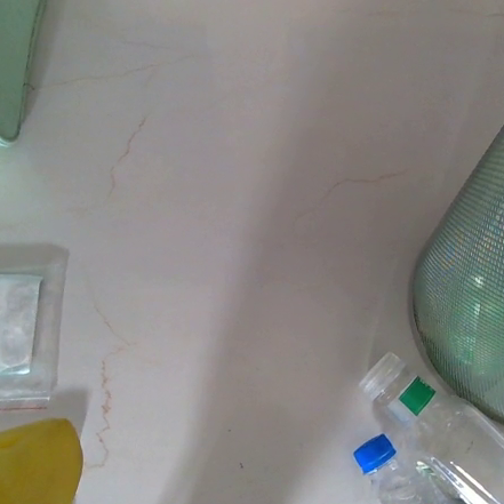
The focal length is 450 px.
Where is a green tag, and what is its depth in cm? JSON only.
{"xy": [416, 397], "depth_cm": 34.6}
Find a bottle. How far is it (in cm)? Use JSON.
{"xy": [439, 429], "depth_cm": 33.9}
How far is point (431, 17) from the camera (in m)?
0.520
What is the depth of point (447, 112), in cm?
47.8
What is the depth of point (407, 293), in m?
0.413
